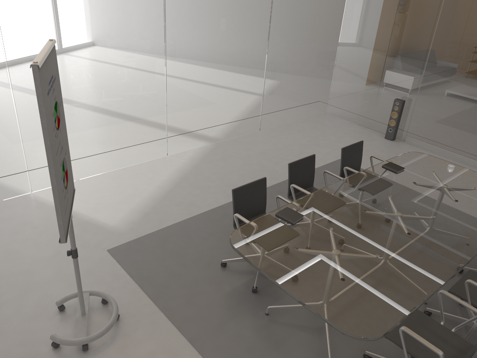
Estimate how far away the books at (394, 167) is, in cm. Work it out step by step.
Edge pixels: (384, 164), (402, 171)
Real size ≈ 21.4 cm
Size in the image = √((402 − 384)² + (171 − 164)²) = 19 px
Focal length ≈ 410 px
Depth = focal length × real size / size in the image = 410 × 21.4 / 19 = 461.8 cm
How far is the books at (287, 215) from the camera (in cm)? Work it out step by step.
Edge pixels: (278, 211), (299, 221)
Real size ≈ 19.6 cm
Size in the image = √((299 − 278)² + (221 − 211)²) = 23 px
Depth = focal length × real size / size in the image = 410 × 19.6 / 23 = 349.4 cm
